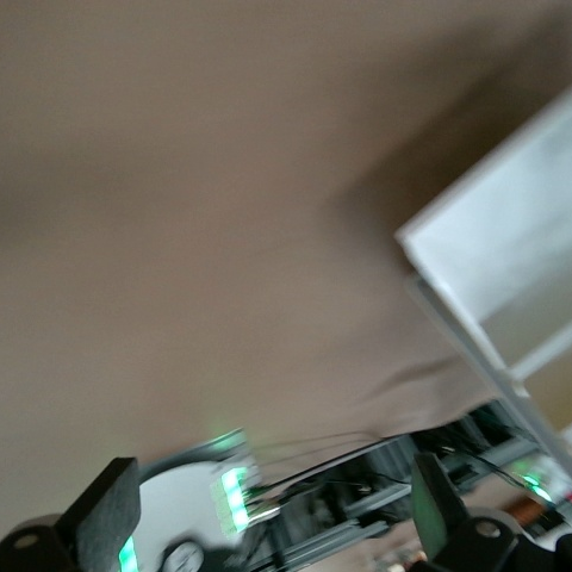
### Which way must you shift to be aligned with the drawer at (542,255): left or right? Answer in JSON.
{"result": "right"}

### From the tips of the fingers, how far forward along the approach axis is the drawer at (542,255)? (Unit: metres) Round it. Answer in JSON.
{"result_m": 0.27}

